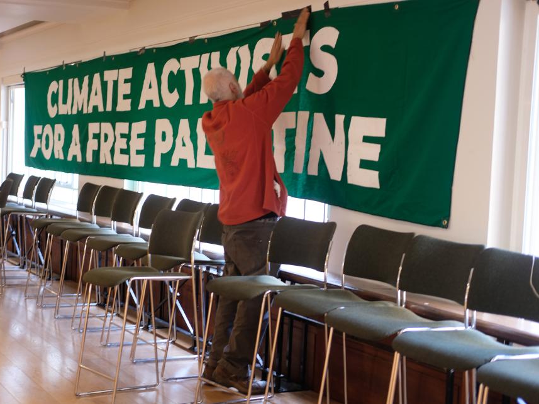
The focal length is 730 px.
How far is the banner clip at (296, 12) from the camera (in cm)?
458.6
